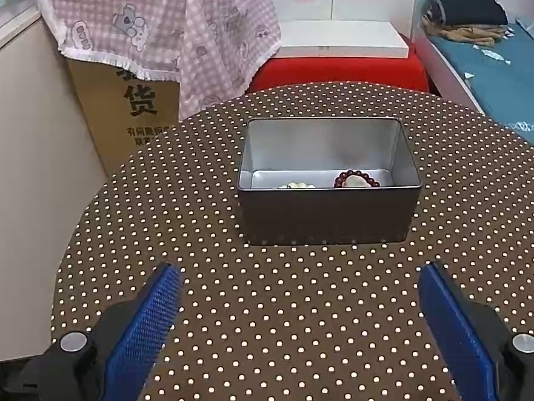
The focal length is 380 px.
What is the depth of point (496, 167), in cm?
40.6
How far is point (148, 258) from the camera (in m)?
0.314
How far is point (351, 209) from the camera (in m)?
0.298
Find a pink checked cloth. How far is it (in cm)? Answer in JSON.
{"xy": [180, 7], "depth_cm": 81.5}
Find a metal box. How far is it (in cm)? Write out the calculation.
Position in the image: (282, 150)
Edge pixels: (330, 117), (330, 243)
Size in the image = 243 - 117 = 126 px
Actual size ≈ 11.9 cm
Distance = focal length * actual size / size in the image = 380 * 11.9 / 126 = 35.9 cm
